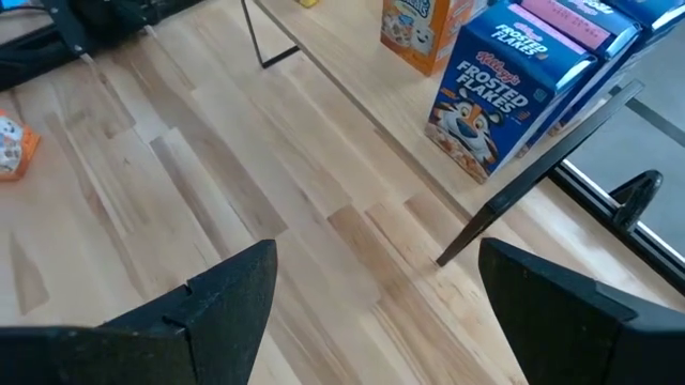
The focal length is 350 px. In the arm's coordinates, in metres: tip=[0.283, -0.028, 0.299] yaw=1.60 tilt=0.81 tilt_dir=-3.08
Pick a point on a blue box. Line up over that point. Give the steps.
Blue box: pixel (519, 64)
Going straight down, the gripper lands at: (368, 330)
Gap right in the picture ≈ 0.088 m
Gap up in the picture ≈ 0.125 m
Picture right, in the arm's axes = (cos(yaw), sin(yaw)) = (cos(1.60), sin(1.60)) = (-0.029, 1.000)
Picture up, in the arm's axes = (-sin(yaw), cos(yaw)) = (-1.000, -0.029)
Move = gap right × picture right + gap up × picture up = 0.088 × (-0.029, 1.000) + 0.125 × (-1.000, -0.029) = (-0.128, 0.084) m
New position = tip + move = (0.283, -0.028) + (-0.128, 0.084) = (0.155, 0.056) m
Length of the move = √((-0.128)² + 0.084²) = 0.153 m
Already lined up (within 0.02 m)? 0.153 ≥ 0.02, so no
